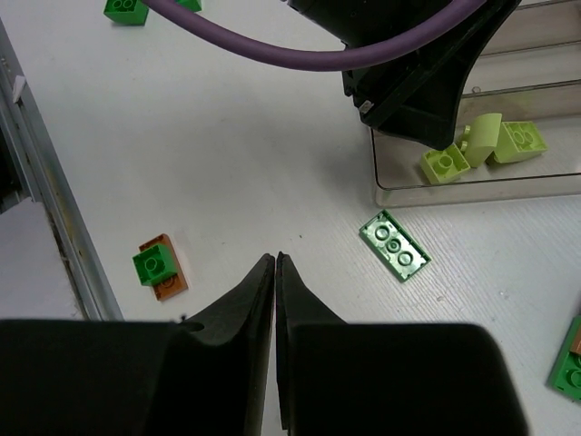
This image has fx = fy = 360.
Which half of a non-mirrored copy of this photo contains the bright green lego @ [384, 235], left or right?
Right
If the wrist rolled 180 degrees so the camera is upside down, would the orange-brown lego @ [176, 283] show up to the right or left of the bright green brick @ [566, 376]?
Right
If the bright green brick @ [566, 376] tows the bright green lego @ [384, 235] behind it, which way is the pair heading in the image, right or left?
Right
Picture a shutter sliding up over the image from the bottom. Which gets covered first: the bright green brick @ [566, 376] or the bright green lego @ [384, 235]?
The bright green brick
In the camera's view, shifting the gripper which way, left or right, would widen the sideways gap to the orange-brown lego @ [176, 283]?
Right
